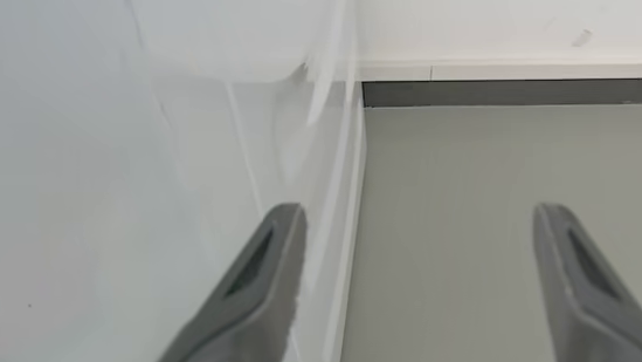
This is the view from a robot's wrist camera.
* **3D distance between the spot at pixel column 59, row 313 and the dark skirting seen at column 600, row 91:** 76 centimetres
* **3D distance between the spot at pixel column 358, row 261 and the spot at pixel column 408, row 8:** 36 centimetres
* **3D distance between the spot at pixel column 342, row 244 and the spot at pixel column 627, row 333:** 48 centimetres
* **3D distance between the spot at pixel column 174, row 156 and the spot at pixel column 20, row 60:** 5 centimetres
